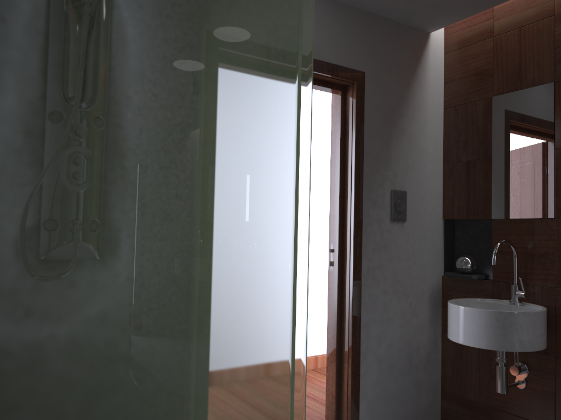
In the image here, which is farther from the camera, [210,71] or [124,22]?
[210,71]

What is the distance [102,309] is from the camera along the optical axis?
103 centimetres

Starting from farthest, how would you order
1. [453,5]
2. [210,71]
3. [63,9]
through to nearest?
[453,5] → [210,71] → [63,9]

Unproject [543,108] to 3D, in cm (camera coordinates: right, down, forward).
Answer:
(124, -48, 229)

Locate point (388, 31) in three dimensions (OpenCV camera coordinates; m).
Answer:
(0.57, -0.94, 2.56)

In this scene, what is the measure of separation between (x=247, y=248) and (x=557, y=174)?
5.60 ft

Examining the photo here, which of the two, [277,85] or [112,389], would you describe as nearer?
[112,389]

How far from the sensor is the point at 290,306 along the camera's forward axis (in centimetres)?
129

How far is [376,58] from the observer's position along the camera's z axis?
251 cm

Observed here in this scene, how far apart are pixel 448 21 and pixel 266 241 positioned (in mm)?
1956

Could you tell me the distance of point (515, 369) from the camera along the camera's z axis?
2.30m

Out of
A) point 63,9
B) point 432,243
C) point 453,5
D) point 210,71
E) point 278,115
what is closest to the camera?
point 63,9

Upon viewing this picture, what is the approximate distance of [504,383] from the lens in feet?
7.29

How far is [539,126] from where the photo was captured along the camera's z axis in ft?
7.57

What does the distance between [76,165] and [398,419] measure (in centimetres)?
219

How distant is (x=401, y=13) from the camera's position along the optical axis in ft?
8.23

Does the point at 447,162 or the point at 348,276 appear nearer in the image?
the point at 348,276

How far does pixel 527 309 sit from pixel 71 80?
6.97 feet

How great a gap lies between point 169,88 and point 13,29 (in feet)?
1.06

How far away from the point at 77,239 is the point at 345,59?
1.77 meters

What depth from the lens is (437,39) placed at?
109 inches

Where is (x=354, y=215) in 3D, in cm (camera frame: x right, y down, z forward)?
(36, 3, 240)

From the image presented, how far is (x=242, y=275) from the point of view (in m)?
1.21
